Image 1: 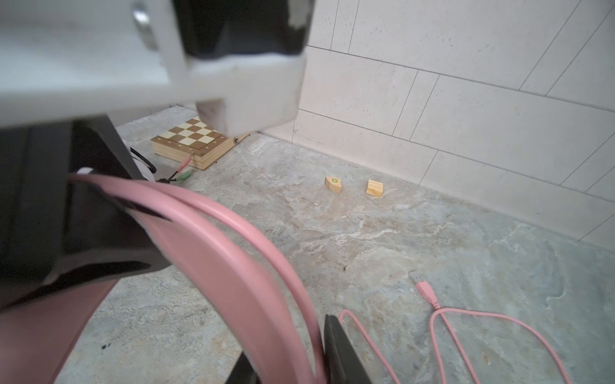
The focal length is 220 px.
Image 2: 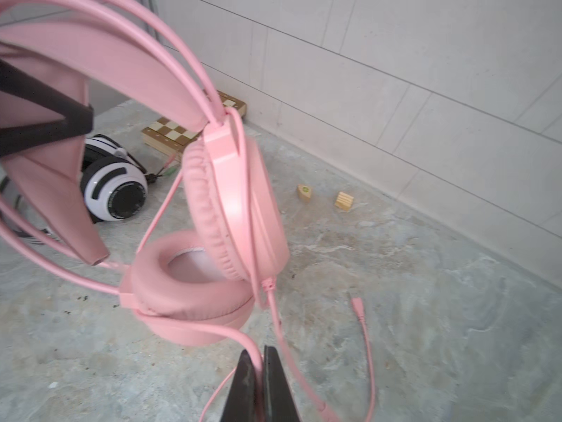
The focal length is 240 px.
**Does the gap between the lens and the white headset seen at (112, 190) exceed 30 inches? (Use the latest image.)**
nope

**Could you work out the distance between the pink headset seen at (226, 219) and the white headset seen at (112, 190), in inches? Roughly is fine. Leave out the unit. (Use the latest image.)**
12

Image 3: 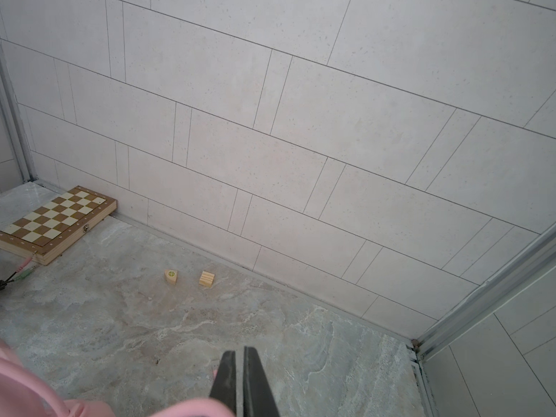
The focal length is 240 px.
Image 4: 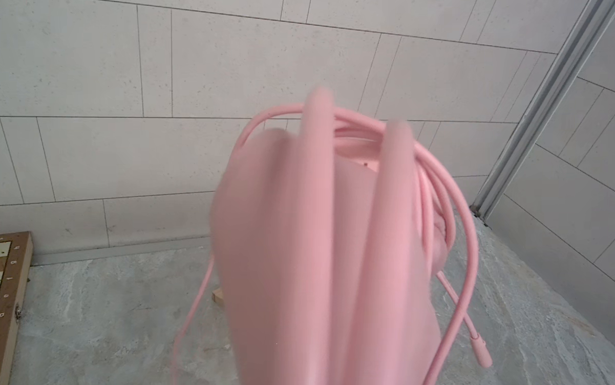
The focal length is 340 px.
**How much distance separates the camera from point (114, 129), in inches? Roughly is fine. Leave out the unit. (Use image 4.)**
17

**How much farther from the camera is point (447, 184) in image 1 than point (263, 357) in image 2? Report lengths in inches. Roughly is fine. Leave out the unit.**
16

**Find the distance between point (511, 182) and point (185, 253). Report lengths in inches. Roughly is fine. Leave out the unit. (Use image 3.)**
26

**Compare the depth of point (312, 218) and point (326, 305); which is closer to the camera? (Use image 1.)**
point (326, 305)

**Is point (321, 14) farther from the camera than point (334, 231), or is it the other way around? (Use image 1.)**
point (321, 14)

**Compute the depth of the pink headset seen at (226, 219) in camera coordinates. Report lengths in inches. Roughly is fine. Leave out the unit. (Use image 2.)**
5

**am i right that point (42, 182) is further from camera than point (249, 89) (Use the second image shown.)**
nope

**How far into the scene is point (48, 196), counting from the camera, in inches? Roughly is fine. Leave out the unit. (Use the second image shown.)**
6

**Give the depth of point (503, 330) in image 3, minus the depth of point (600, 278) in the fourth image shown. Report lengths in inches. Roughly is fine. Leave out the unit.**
-6

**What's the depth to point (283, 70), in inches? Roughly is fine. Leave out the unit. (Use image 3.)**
18

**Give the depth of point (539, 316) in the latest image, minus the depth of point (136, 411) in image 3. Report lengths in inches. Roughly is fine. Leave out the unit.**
11

